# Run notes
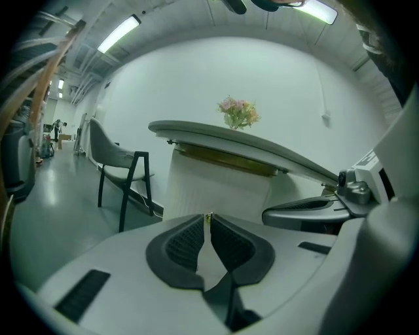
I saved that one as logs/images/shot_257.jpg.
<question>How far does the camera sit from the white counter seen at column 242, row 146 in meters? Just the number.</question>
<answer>0.140</answer>
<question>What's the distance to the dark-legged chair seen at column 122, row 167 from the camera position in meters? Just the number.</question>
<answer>0.522</answer>
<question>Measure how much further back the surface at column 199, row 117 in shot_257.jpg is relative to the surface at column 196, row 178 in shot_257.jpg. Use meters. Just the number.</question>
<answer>0.557</answer>
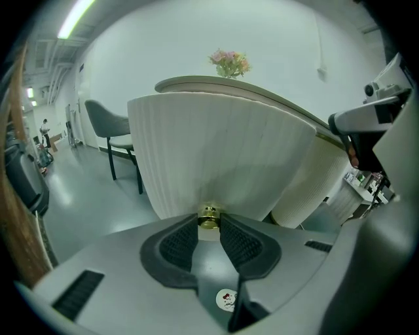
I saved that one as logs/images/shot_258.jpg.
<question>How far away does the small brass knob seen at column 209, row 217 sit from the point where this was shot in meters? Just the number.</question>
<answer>0.097</answer>
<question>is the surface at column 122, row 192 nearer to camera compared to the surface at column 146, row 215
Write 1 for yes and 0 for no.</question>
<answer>0</answer>
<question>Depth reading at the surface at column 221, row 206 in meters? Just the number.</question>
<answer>0.103</answer>
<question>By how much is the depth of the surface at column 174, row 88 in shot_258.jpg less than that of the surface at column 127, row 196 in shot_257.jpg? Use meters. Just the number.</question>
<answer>0.372</answer>
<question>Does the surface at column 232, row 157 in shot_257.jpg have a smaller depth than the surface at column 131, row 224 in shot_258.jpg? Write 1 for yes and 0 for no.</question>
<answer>1</answer>
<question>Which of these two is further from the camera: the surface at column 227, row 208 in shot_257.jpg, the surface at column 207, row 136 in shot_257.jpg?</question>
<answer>surface at column 227, row 208 in shot_257.jpg</answer>
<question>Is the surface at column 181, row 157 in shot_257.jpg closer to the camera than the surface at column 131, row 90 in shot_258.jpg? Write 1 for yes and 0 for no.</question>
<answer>1</answer>
